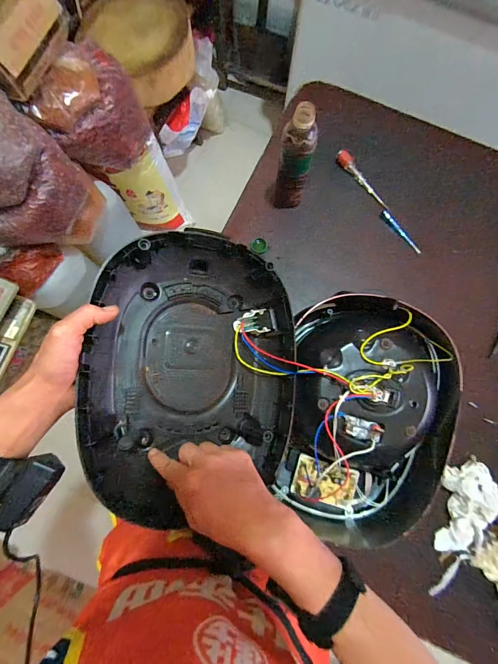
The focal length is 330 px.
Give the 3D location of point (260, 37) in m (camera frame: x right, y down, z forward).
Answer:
(0.053, -1.301, 1.468)

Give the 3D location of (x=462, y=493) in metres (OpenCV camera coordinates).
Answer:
(0.373, 0.282, 0.581)

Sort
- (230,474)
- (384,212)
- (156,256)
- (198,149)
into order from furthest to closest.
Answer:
(198,149) → (384,212) → (156,256) → (230,474)

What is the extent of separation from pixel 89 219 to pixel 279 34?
1225 mm

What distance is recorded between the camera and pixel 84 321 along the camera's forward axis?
1.115 ft

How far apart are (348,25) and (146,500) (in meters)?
1.318

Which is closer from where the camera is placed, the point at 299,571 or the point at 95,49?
the point at 299,571

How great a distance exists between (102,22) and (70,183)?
2.341ft

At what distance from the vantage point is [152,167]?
45.80 inches

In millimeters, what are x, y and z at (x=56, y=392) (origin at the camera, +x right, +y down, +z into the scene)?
(-193, 61, 333)

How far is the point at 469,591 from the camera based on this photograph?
0.566 meters

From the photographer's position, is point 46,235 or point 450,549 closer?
point 450,549

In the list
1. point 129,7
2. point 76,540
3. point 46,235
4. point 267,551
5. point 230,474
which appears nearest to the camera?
point 267,551

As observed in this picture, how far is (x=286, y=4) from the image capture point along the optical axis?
137.2 cm

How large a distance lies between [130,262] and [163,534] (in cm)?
36.9

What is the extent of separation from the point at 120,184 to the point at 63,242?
328 millimetres

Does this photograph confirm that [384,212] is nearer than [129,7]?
Yes

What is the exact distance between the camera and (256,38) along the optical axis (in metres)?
1.473

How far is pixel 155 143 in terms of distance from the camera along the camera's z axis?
112.5cm

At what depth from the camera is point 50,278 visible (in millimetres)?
1008

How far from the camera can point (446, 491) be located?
1.934 ft

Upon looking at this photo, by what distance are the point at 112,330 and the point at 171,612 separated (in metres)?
0.290

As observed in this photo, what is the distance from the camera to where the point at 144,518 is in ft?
1.199
